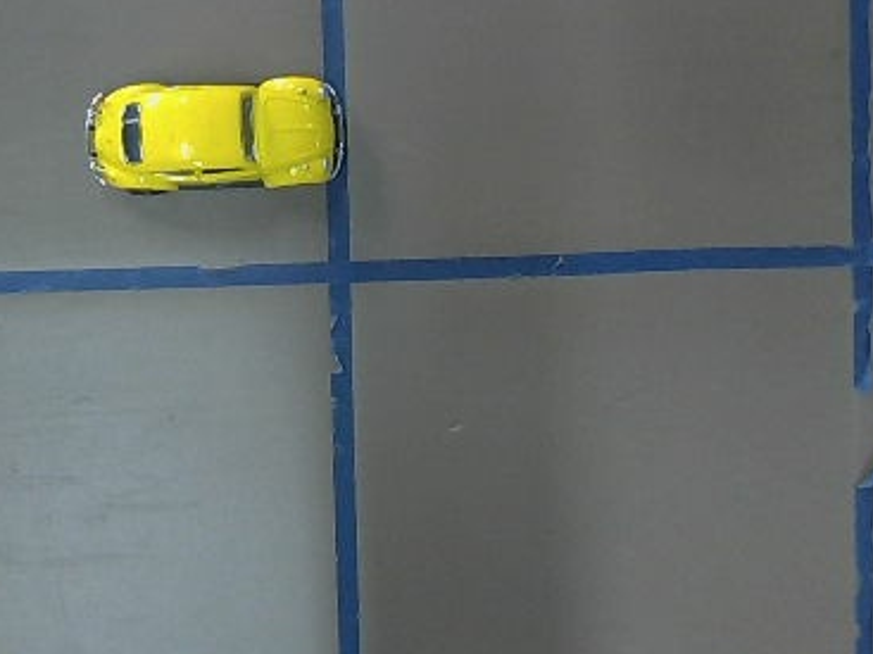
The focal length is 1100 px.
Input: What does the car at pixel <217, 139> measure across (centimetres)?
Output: Around 4.4 cm across.
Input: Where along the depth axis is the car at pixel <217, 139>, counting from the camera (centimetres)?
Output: Its depth is about 46.4 cm.
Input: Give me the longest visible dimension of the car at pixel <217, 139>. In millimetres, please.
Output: That's around 114 mm.
